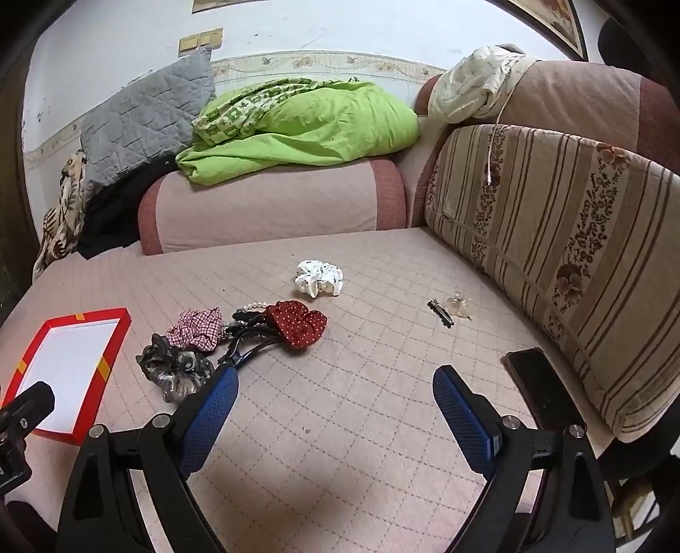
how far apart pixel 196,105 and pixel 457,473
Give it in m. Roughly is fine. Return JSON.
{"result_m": 1.01}
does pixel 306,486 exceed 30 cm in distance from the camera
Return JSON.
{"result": false}
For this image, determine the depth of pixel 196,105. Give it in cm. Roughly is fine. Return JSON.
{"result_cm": 56}
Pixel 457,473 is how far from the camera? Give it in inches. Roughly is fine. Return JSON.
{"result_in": 7}
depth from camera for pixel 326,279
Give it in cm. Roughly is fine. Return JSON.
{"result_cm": 40}
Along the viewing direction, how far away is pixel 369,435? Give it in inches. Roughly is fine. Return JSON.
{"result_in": 9}
